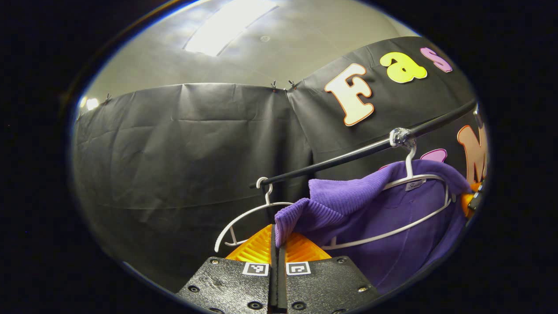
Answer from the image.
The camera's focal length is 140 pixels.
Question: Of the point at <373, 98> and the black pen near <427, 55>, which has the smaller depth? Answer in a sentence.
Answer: I'd need a view that shows the black pen, and this one doesn't.

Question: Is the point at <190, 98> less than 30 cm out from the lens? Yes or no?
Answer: no

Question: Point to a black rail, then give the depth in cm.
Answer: <349, 157>, 22.3 cm

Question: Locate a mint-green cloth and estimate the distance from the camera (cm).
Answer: I don't see the mint-green cloth anywhere in the frame.

